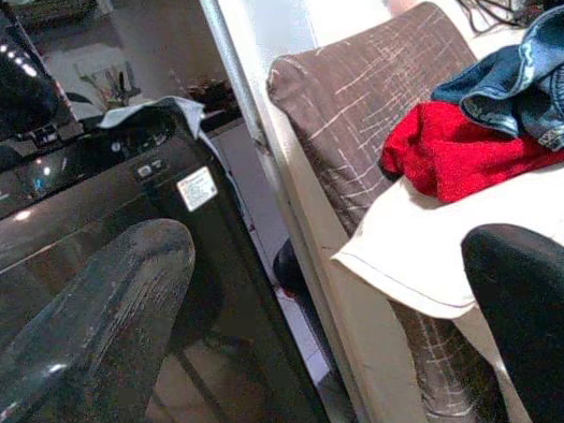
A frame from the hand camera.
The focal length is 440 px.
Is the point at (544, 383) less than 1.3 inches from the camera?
no
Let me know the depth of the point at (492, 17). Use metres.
0.832 metres
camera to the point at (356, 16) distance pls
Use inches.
23.7 inches
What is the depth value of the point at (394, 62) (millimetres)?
553 millimetres
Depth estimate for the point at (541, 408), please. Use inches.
3.0 inches
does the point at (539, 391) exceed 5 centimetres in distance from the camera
yes
